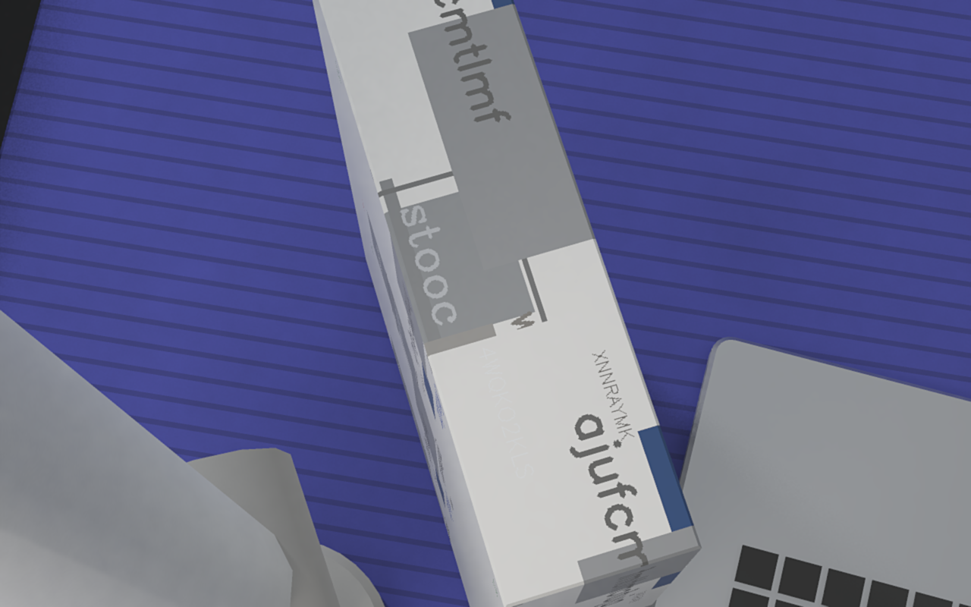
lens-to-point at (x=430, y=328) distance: 434 mm
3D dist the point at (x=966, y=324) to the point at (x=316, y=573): 373 mm
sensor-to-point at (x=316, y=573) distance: 498 mm
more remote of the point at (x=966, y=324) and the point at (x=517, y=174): the point at (x=966, y=324)
